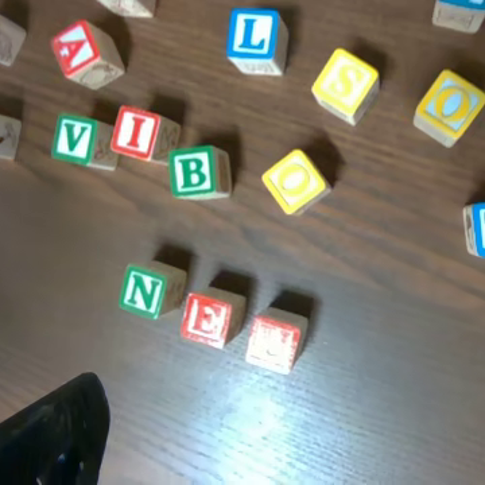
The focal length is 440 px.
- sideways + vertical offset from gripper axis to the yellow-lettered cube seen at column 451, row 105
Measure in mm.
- 80 millimeters right; 38 millimeters up
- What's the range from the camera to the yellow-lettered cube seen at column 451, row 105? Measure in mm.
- Roughly 246 millimeters
